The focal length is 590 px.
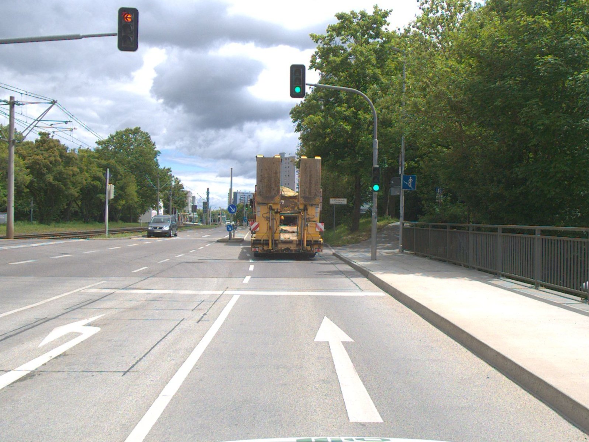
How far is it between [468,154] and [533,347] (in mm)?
14567

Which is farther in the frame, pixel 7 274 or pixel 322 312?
pixel 7 274

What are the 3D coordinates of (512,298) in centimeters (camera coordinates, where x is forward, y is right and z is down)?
(1032, 383, 130)

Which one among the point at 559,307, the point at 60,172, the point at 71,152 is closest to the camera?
the point at 559,307

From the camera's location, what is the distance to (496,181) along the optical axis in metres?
18.1

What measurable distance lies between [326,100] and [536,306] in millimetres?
25658

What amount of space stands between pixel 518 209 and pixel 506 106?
3.14 m

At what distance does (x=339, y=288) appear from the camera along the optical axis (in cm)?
1331

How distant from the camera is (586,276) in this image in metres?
10.0

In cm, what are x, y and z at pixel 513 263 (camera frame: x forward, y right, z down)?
(1326, 494, 92)

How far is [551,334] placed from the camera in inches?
282

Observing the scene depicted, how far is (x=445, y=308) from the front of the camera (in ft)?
30.3

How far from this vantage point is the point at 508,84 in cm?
1501

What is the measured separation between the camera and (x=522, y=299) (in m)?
10.2

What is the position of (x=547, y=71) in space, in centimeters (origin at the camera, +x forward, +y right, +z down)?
(1485, 641, -361)

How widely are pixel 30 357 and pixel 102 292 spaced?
5.63 metres

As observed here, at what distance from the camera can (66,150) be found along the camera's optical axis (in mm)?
58160

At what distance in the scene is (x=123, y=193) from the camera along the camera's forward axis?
265ft

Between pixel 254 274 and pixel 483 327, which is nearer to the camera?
pixel 483 327

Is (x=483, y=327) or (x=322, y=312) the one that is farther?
(x=322, y=312)

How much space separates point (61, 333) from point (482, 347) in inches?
212

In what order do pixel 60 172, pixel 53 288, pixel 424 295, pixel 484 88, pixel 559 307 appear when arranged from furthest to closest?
pixel 60 172 > pixel 484 88 > pixel 53 288 > pixel 424 295 > pixel 559 307

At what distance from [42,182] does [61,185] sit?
182cm
